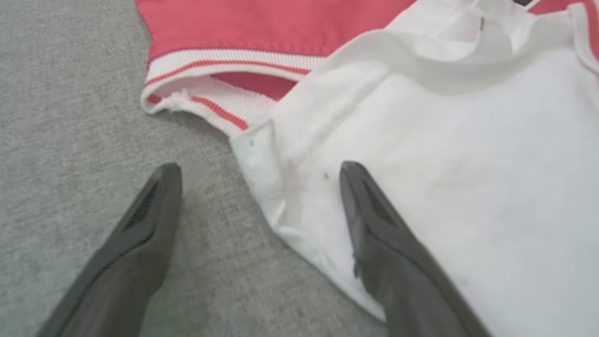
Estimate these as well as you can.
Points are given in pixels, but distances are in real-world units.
### Say how far the spot at pixel (425,19) is from the spot at pixel (466,258). No need to be exact. Don't use digits.
eight centimetres

### Measure how far the spot at pixel (340,2) and the spot at pixel (299,90) are from each other. No need to be exact. Don't use digits.
five centimetres

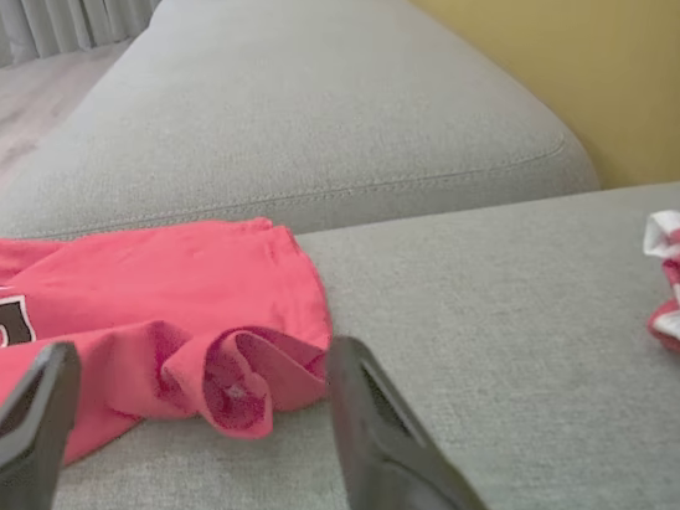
### Say how far the spot at pixel (362,480) is from the spot at pixel (191,40). No need to be exact. Don't use digits.
ninety-six centimetres

### Measure how far the spot at pixel (499,398) and the spot at pixel (26,302) are from each other. No need to be exact. Don't use digits.
twenty centimetres

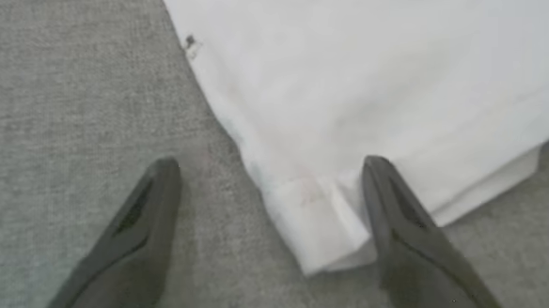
### Say how far the spot at pixel (143,56) is from the spot at pixel (463,98). No need to be exact. Don't use digits.
eight centimetres

### Measure how far the spot at pixel (201,277) and the spot at pixel (109,266) are from each other. No need to be exact. Don't use digits.
two centimetres

